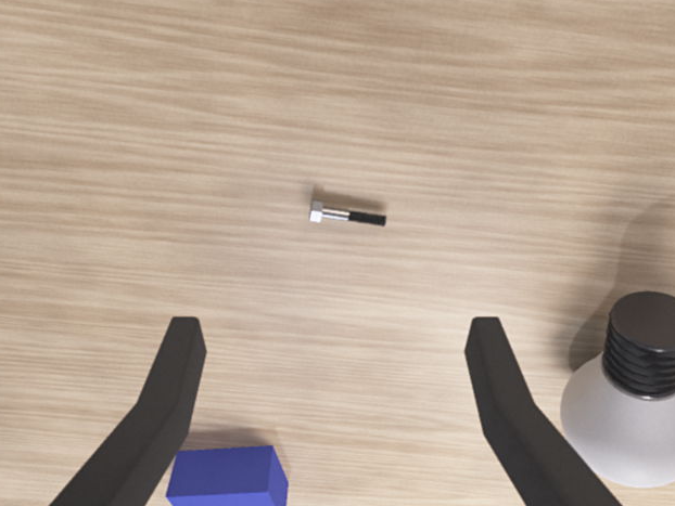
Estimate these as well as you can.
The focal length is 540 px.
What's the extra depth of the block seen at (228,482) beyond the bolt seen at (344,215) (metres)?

Approximately 0.085 metres.

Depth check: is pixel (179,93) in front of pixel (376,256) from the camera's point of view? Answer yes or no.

Yes

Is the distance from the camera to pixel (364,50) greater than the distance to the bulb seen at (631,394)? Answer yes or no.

No

